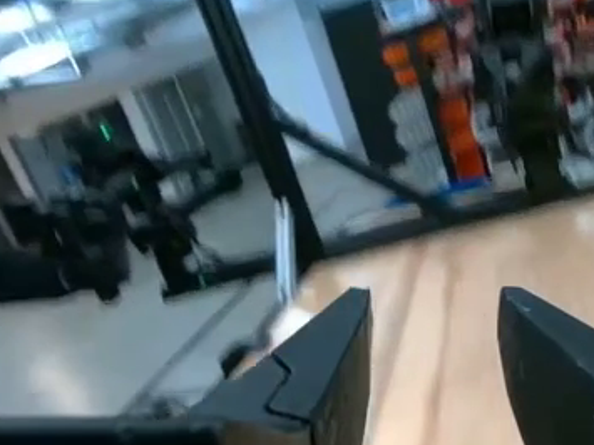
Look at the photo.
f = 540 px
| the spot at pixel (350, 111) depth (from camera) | 177.7 in |
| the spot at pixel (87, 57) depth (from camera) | 188.1 in |
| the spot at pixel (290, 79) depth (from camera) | 183.4 in |
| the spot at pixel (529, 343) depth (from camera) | 3.2 in |
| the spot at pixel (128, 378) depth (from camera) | 109.6 in |
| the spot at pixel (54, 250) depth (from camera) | 29.1 in |
